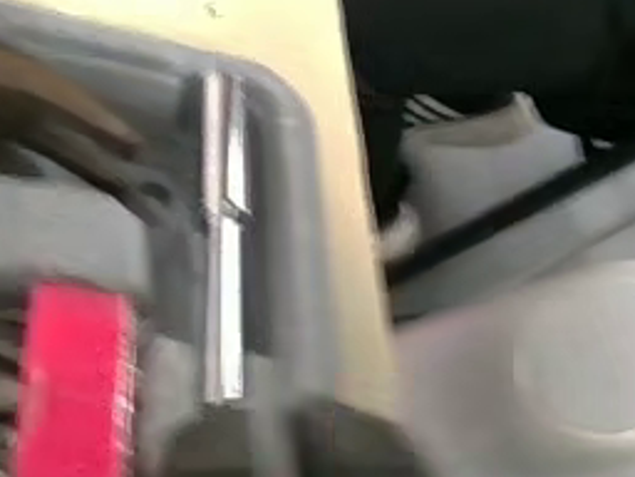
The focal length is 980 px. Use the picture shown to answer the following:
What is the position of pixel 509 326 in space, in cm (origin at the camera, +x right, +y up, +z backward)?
(6.5, -3.1, -33.8)

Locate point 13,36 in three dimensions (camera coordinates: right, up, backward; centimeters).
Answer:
(-5.6, 3.8, -17.9)

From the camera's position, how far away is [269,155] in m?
0.182

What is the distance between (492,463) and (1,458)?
0.224 meters

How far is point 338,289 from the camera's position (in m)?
0.185

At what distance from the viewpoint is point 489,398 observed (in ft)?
1.074

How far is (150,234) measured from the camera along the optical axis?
6.49 inches

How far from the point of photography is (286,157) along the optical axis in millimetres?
182

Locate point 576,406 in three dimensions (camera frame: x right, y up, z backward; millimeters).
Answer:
(82, -54, -317)

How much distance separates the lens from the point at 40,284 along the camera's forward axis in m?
0.144

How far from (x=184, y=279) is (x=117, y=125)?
0.104 feet

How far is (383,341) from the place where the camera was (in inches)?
7.20

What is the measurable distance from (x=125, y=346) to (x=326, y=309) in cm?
3.9

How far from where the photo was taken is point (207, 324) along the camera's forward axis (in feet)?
0.511

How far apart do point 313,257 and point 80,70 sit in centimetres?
5.8

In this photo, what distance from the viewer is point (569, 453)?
31.5 cm
